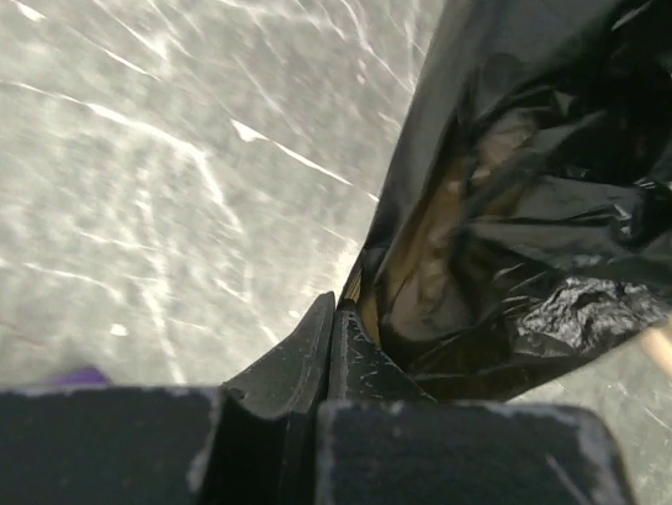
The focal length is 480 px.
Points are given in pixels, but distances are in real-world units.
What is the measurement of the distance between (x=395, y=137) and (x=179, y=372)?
9.24 inches

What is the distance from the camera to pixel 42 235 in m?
0.38

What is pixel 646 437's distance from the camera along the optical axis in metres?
0.32

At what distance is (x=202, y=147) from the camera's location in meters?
0.36

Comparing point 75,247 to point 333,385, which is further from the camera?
point 75,247

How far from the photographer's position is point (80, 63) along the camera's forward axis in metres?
0.37

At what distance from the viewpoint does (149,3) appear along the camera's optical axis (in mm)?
364

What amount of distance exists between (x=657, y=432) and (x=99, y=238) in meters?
0.43

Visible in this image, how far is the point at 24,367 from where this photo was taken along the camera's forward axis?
1.259ft

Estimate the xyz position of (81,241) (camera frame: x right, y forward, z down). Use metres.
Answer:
(-0.194, 0.375, -0.009)

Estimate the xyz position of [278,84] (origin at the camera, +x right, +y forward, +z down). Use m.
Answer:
(-0.042, 0.351, -0.122)

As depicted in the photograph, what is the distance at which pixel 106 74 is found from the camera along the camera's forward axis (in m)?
0.37

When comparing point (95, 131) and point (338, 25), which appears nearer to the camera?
point (338, 25)

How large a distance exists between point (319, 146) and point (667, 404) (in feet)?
0.98

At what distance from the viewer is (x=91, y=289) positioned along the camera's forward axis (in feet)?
1.23

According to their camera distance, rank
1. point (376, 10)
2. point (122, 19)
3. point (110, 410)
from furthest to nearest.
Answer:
point (122, 19) → point (376, 10) → point (110, 410)

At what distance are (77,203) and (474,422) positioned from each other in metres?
0.40

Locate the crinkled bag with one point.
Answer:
(556, 162)
